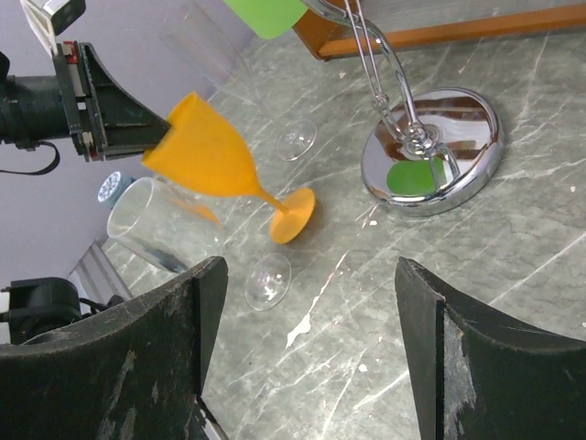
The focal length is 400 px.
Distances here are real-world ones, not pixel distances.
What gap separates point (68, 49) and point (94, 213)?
18.19 inches

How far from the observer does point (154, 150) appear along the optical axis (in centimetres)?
38.6

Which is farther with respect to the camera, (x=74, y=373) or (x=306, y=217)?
(x=306, y=217)

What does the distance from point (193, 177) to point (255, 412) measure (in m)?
0.233

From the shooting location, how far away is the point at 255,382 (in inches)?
15.79

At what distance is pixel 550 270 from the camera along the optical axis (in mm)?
280

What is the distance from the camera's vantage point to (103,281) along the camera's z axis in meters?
0.690

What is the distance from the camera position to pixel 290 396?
368 millimetres

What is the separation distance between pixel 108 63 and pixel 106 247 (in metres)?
0.320

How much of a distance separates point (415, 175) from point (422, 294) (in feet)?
0.938

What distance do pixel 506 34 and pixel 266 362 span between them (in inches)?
16.88

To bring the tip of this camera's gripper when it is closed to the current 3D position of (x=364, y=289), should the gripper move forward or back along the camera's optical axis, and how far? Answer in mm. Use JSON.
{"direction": "forward", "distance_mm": 223}

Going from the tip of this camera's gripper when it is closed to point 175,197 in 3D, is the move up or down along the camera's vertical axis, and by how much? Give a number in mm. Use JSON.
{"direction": "up", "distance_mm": 37}

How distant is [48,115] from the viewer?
0.360 metres

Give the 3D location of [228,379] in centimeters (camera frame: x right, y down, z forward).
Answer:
(-6.7, 16.7, 42.5)

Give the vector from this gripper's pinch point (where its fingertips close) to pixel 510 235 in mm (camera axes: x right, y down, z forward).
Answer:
(171, -6, 161)

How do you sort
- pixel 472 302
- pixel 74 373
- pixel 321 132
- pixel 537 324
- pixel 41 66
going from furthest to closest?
pixel 41 66 → pixel 321 132 → pixel 537 324 → pixel 472 302 → pixel 74 373

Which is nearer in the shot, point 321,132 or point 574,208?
point 574,208

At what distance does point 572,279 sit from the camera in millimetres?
268

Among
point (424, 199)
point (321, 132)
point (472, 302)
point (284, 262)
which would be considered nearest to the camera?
point (472, 302)

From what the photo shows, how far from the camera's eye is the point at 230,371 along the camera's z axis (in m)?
0.429

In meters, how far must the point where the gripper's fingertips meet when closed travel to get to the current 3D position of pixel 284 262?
0.307

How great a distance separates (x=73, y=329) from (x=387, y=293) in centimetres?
30.3

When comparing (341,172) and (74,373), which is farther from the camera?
(341,172)

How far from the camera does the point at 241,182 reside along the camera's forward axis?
40.4cm

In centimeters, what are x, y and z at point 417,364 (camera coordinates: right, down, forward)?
(3.6, 4.2, 11.2)

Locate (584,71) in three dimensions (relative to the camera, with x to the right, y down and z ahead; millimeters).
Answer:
(263, -135, 334)
